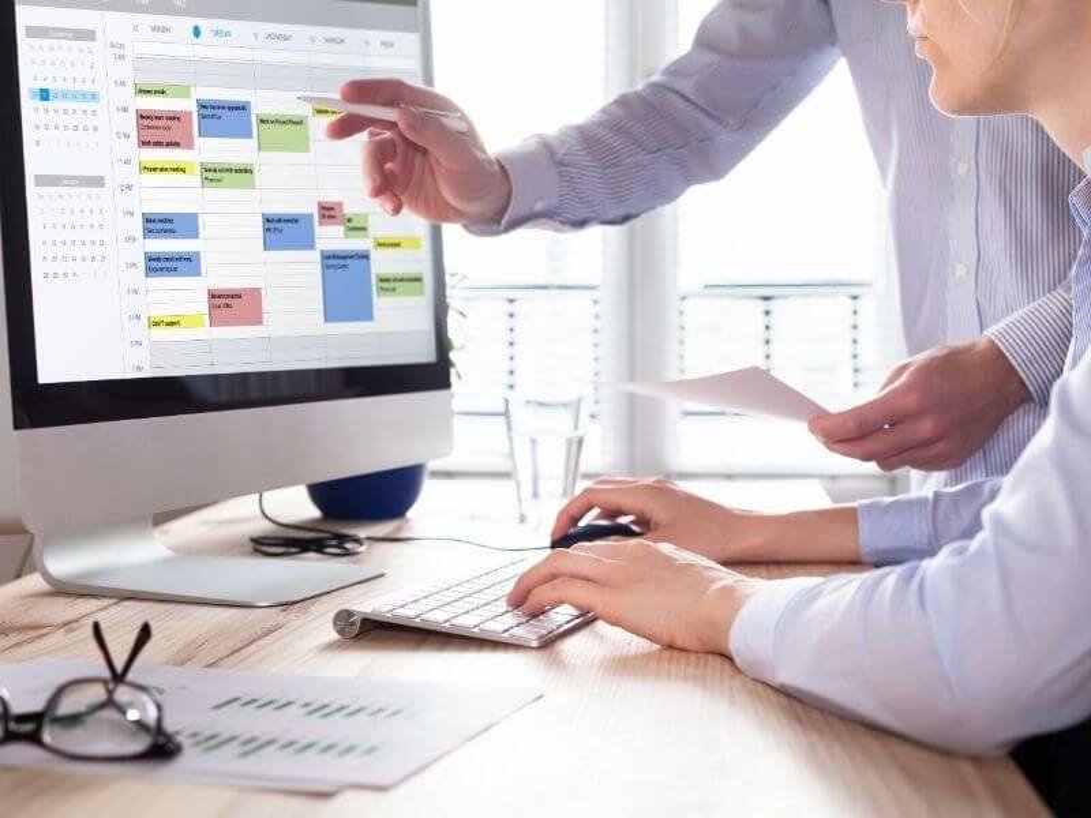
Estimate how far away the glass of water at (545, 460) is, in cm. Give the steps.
Endpoints: (538, 398), (540, 522)
Actual span: about 16.5 cm
Span in the image = sqrt((540 - 538)^2 + (522 - 398)^2) = 124 px
Focal length: about 1260 px
Depth = focal length * actual span / span in the image = 1260 * 16.5 / 124 = 167.7 cm
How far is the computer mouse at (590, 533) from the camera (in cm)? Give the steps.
Endpoints: (550, 544), (640, 529)
Actual span: about 9.5 cm
Span in the image = sqrt((640 - 550)^2 + (544 - 529)^2) = 91 px
Depth = focal length * actual span / span in the image = 1260 * 9.5 / 91 = 131.5 cm
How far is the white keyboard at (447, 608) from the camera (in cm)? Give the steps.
Endpoints: (333, 626), (593, 617)
Actual span: about 21.5 cm
Span in the image = sqrt((593 - 333)^2 + (626 - 617)^2) = 260 px
Depth = focal length * actual span / span in the image = 1260 * 21.5 / 260 = 104.2 cm
